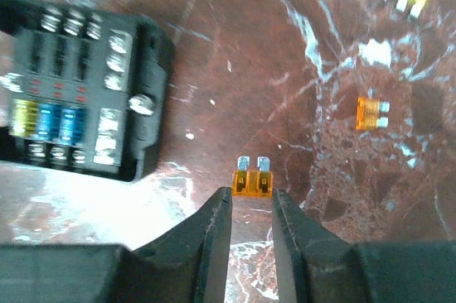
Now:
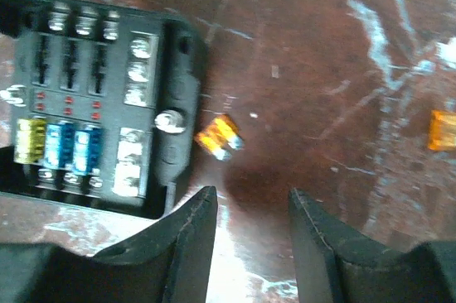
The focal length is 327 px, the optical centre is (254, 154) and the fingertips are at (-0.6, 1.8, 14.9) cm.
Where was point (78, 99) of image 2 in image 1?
[66, 85]
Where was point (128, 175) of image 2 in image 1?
[106, 146]
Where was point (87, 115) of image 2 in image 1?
[73, 98]
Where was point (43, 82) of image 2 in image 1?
[36, 70]
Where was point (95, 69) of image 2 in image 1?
[80, 60]
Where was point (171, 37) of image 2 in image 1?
[143, 37]
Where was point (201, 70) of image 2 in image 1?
[168, 64]
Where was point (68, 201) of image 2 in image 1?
[55, 168]
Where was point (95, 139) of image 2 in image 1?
[80, 118]
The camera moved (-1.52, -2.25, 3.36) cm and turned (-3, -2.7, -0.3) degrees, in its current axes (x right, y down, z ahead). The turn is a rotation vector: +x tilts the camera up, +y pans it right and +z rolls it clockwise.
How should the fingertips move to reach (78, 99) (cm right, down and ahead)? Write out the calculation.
Match in image 1: (66, 85)
Lens distortion: small
With the camera's turn undone = (66, 85) rotated by (3, 2.7, 0.3) degrees = (84, 68)
Parallax in y = 68 - 99 = -31 px
Pixels from centre = 68 - 154 = -86 px
Depth = (focal length * move down - pixels from centre * move ahead) / parallax = (327 * (-2.25) - (-86) * 3.36) / (-31) = (-735.75 - (-288.96)) / (-31) = -446.79 / (-31) = 14.4 cm
Right of the camera = (x - centre x) * depth / focal length = (78 - 254) * 14.4 / 327 = -7.8 cm
Down from the camera = (y - centre y) * depth / focal length = (99 - 154) * 14.4 / 327 = -2.4 cm
Offset = (right, down, depth) - fingertips = (-7.8, -2.4, 14.4) - (-0.6, 1.8, 14.9) = (-7.2, -4.2, -0.5) cm
Would the fingertips close on that exact spot? no
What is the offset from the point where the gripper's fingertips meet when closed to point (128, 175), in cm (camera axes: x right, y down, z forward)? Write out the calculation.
Match in image 1: (106, 146)
Lens distortion: small
With the camera's turn undone = (106, 146) rotated by (3, 2.7, 0.3) degrees = (124, 128)
Parallax in y = 128 - 175 = -47 px
Pixels from centre = 128 - 154 = -26 px
Depth = (focal length * move down - pixels from centre * move ahead) / parallax = (327 * (-2.25) - (-26) * 3.36) / (-47) = (-735.75 - (-87.36)) / (-47) = -648.39 / (-47) = 13.8 cm
Right of the camera = (x - centre x) * depth / focal length = (128 - 254) * 13.8 / 327 = -5.3 cm
Down from the camera = (y - centre y) * depth / focal length = (175 - 154) * 13.8 / 327 = 0.9 cm
Offset = (right, down, depth) - fingertips = (-5.3, 0.9, 13.8) - (-0.6, 1.8, 14.9) = (-4.7, -0.9, -1.1) cm
Would the fingertips close on that exact spot? maybe
